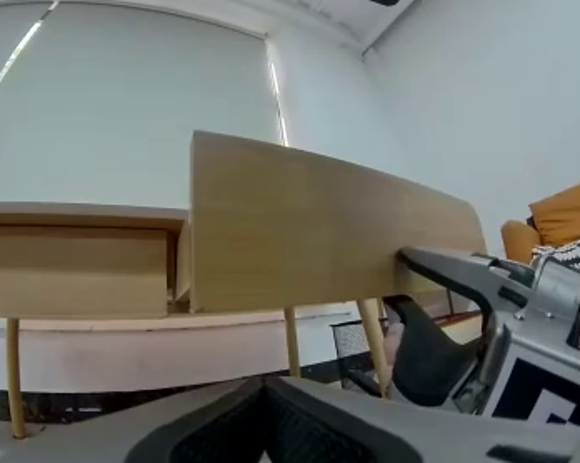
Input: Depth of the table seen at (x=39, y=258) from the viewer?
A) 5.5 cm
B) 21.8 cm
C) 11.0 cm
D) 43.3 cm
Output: B) 21.8 cm
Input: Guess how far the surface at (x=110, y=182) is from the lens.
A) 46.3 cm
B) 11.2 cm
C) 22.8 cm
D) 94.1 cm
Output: D) 94.1 cm
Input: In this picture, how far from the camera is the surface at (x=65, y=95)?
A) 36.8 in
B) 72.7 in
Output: A) 36.8 in
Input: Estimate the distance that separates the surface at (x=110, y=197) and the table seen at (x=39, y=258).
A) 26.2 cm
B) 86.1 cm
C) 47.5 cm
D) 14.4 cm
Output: B) 86.1 cm
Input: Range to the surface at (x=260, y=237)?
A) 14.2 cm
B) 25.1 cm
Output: A) 14.2 cm
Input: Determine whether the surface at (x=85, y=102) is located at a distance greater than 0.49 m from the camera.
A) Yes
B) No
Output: A) Yes
